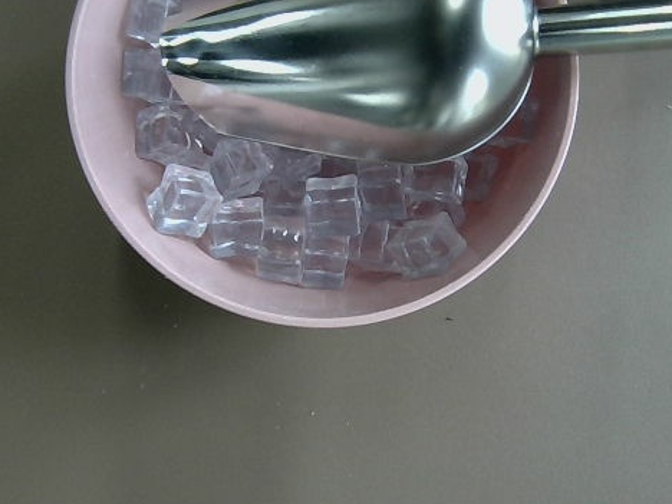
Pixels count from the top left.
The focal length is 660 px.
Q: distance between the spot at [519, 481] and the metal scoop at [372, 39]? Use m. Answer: 0.233
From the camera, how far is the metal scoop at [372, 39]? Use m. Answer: 0.245
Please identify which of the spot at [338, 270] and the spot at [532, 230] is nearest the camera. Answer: spot at [338, 270]
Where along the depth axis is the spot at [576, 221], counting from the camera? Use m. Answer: 0.351
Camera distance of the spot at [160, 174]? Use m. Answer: 0.303
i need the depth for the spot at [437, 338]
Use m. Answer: 0.348
